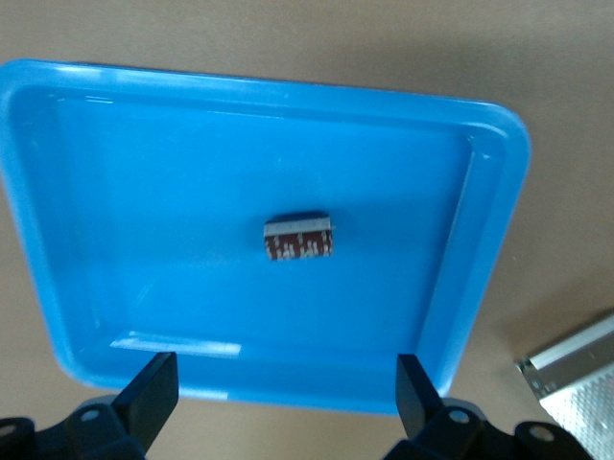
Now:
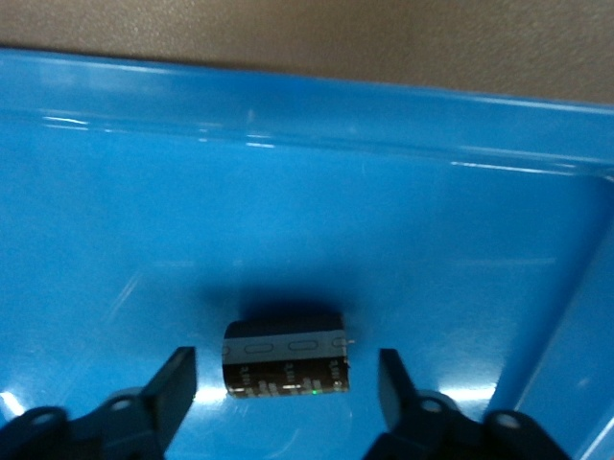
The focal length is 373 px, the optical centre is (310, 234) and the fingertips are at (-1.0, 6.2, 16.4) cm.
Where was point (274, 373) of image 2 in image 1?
[292, 239]
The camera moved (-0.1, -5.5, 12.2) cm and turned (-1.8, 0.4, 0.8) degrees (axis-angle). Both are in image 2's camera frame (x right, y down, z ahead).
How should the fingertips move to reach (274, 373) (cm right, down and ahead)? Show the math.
Same point in image 1: (292, 239)
Lens distortion: small
With the camera's turn undone = (292, 239) rotated by (1.8, -0.4, -0.8) degrees = (289, 228)
Disparity in y = 228 − 373 = -145 px
Pixels from centre = 228 − 234 = -6 px
Depth = (focal length × move down − pixels from centre × move ahead) ÷ disparity = (373 × (-5.5) − (-6) × 12.2) ÷ (-145) = (-2051.5 − (-73.2)) ÷ (-145) = -1978.3 ÷ (-145) = 13.6 cm
Right of the camera = (x − centre x) × depth ÷ focal length = (274 − 310) × 13.6 ÷ 373 = -1.3 cm
Down from the camera = (y − centre y) × depth ÷ focal length = (373 − 234) × 13.6 ÷ 373 = 5.1 cm
From the fingertips = (right, down, depth) − fingertips = (-1.3, 5.1, 13.6) − (-1.0, 6.2, 16.4) = (-0.3, -1.1, -2.8) cm
If I closed now, would that point be between the fingertips? maybe
